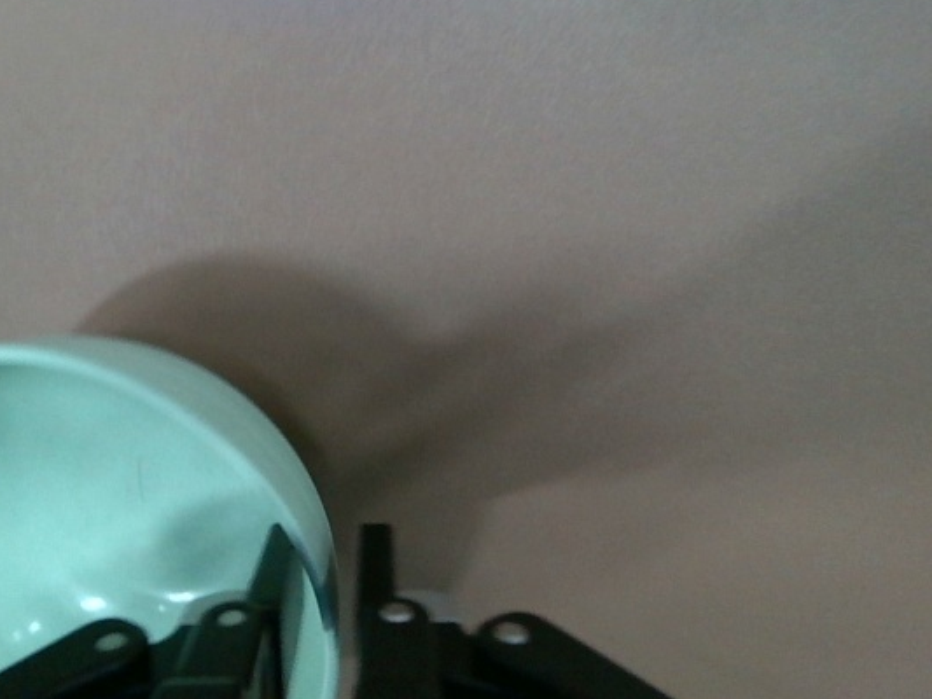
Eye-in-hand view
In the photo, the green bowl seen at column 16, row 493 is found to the left of the gripper.
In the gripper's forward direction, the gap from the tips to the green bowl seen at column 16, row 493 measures 15 millimeters.
